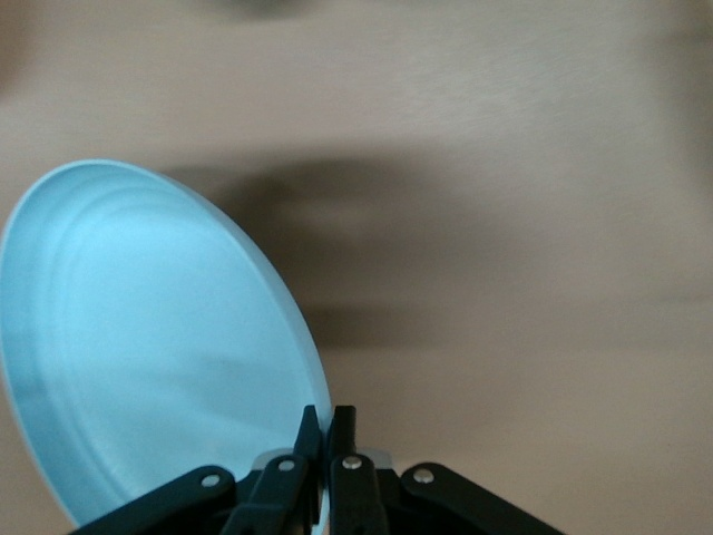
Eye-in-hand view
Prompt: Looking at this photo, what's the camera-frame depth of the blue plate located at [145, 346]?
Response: I'd say 7.8 in.

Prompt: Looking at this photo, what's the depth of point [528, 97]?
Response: I'd say 8.8 in.

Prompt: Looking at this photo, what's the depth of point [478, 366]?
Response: I'd say 10.7 in.

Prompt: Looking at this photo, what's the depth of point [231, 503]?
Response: I'd say 4.2 in.

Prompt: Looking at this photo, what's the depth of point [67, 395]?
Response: I'd say 8.5 in.

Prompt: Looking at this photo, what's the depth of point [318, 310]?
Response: I'd say 10.7 in.

